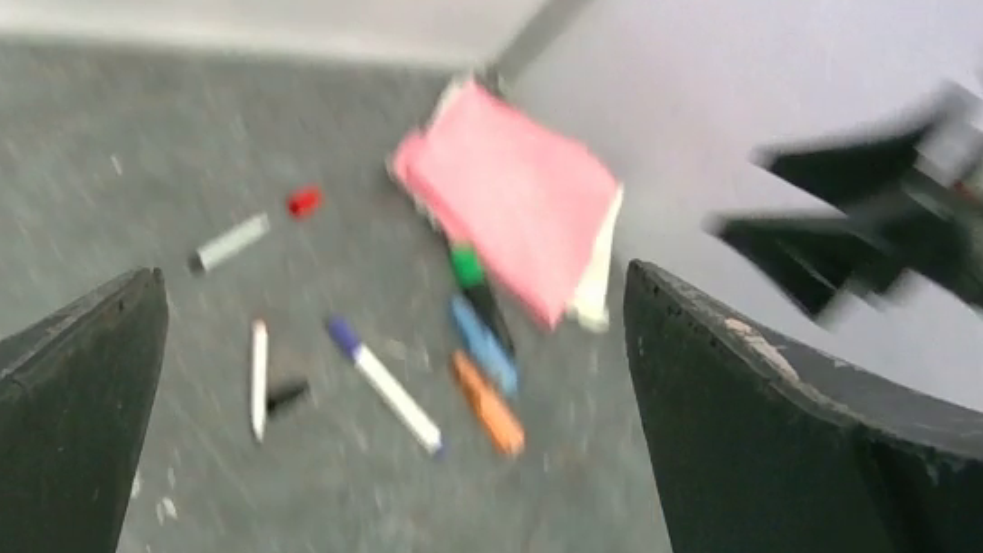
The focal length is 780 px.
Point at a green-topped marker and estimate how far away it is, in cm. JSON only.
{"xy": [461, 255], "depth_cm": 70.8}
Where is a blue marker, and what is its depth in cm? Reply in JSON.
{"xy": [483, 349], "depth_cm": 64.0}
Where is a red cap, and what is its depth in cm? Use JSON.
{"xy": [308, 197], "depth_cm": 65.1}
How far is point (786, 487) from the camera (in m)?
0.085
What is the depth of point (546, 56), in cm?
99.1
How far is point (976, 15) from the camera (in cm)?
67.4
